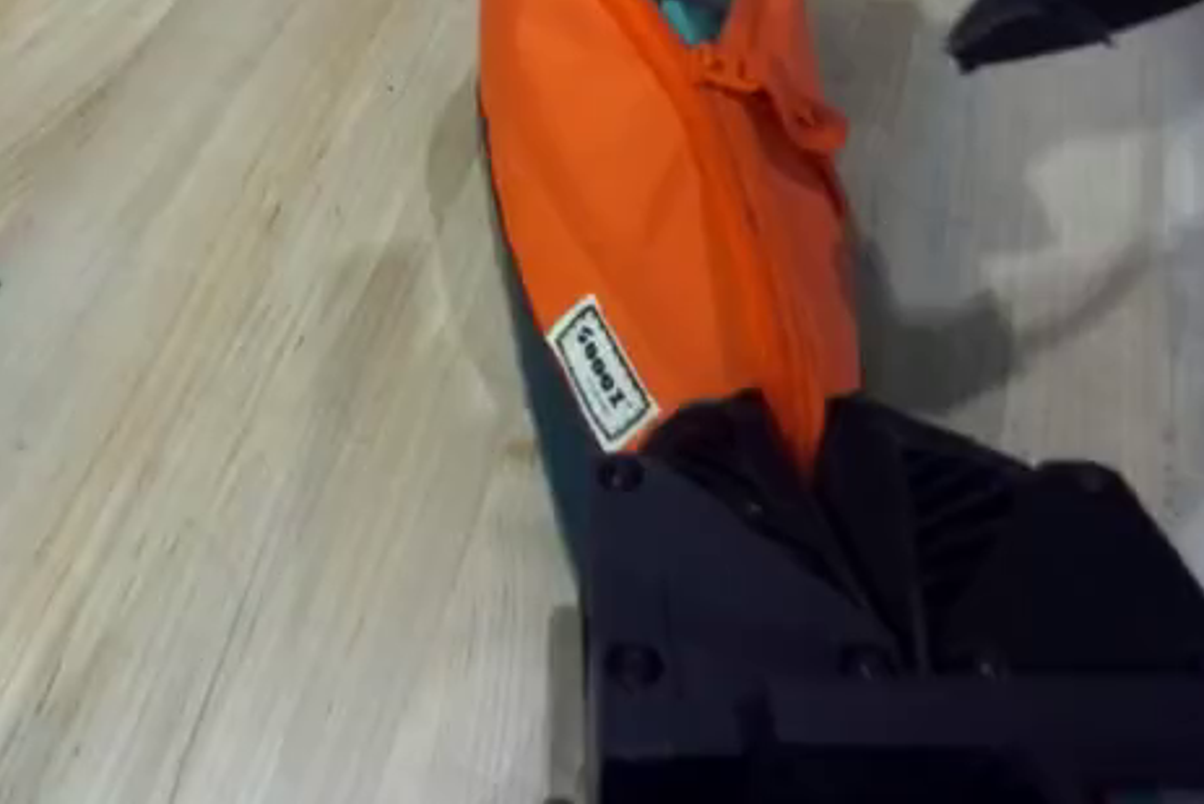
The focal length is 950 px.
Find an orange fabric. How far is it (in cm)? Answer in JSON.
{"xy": [664, 141], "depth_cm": 21.5}
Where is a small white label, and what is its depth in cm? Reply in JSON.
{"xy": [617, 404], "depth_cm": 22.5}
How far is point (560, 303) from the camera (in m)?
0.234
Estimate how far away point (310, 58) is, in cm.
34.9
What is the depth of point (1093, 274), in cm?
30.5
